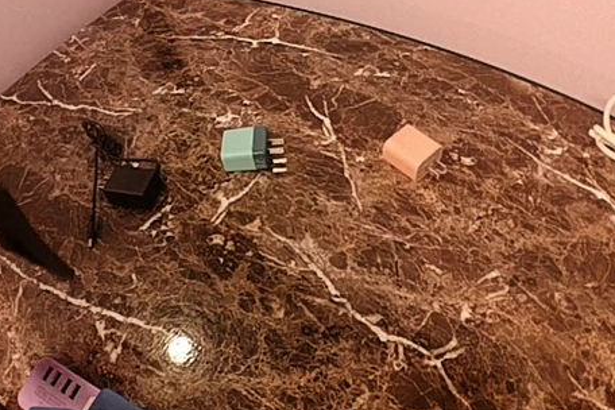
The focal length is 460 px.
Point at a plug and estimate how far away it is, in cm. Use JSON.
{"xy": [248, 149], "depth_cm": 44.0}
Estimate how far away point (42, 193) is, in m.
0.489
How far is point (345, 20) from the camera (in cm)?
63.7
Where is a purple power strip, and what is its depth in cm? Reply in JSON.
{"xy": [53, 385], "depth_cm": 32.3}
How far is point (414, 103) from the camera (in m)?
0.484
